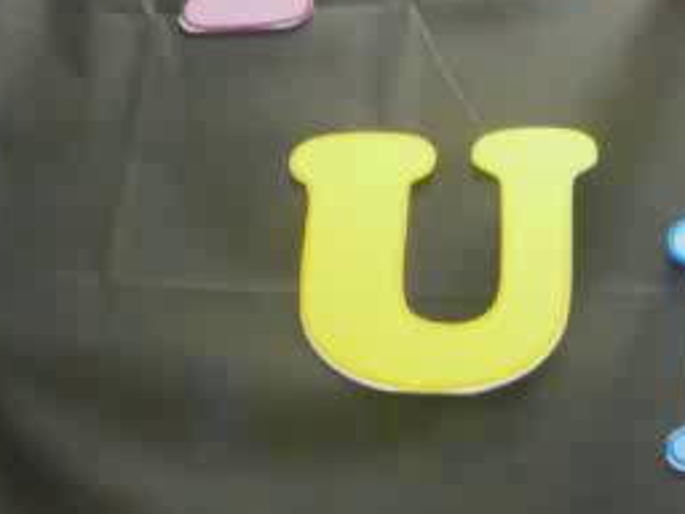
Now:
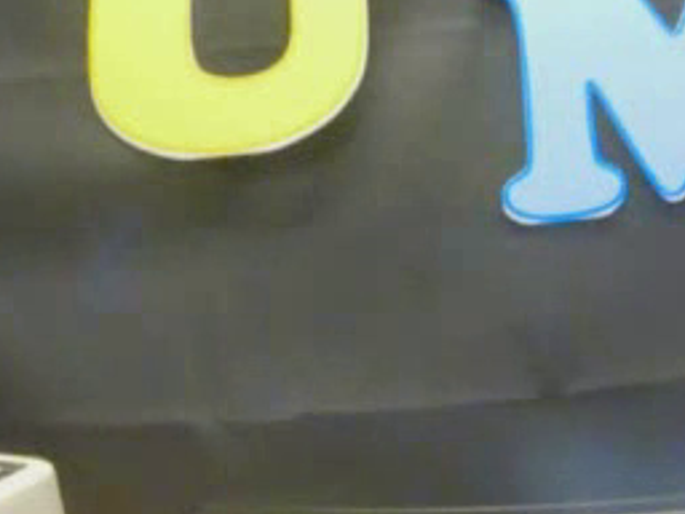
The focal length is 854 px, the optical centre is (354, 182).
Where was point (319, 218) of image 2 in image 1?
[501, 450]
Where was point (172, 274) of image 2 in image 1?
[361, 487]
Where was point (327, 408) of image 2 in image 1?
out of view
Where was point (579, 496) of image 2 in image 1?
out of view
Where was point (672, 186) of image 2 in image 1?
out of view
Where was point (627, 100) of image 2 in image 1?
out of view
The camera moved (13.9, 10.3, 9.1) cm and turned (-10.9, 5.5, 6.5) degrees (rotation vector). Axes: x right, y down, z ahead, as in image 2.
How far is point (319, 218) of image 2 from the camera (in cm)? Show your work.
In image 1: (501, 450)
Lens distortion: too large to triangulate
Estimated depth ≈ 84.3 cm
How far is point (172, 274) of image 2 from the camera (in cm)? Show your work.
In image 1: (361, 487)
Lens distortion: too large to triangulate
Estimated depth ≈ 85.5 cm
